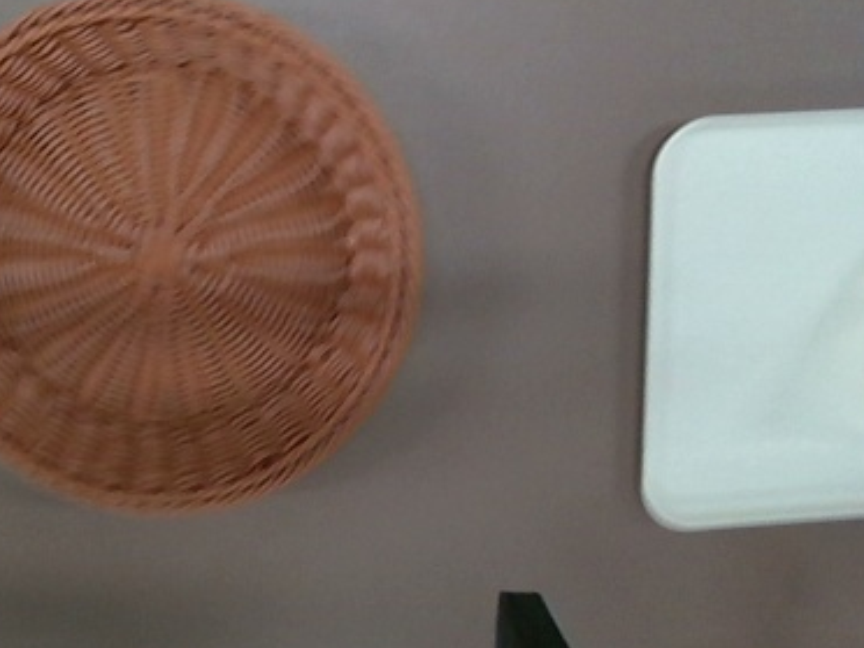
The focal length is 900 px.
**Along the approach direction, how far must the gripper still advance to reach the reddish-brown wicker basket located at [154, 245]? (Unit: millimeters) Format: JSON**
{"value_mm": 384}

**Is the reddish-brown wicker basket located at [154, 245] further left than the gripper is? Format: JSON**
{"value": true}

